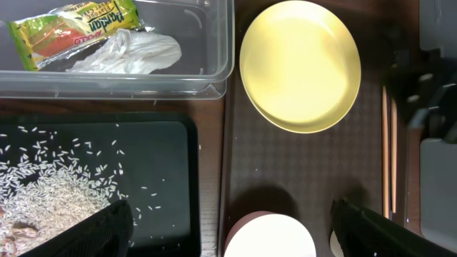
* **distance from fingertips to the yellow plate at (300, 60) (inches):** 11.7
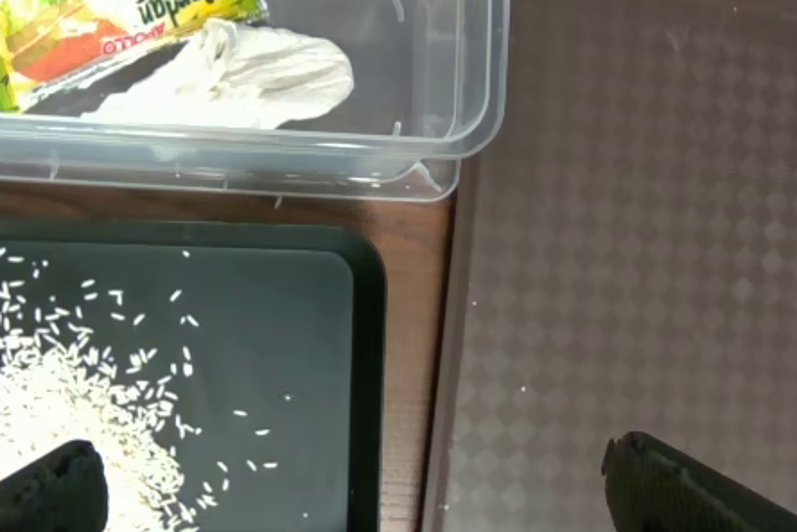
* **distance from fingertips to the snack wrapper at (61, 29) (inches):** 10.4
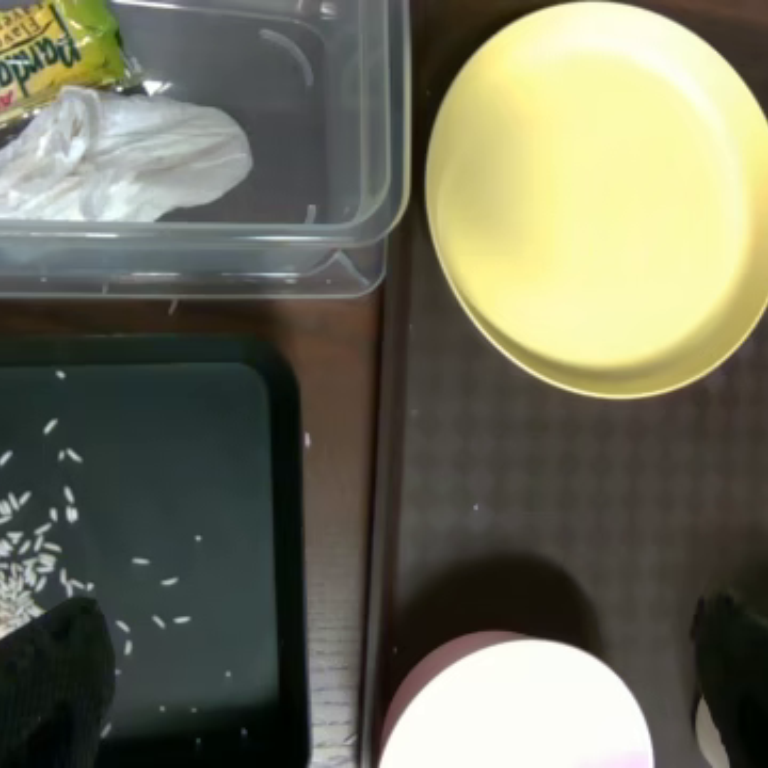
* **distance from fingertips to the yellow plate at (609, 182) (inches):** 11.7
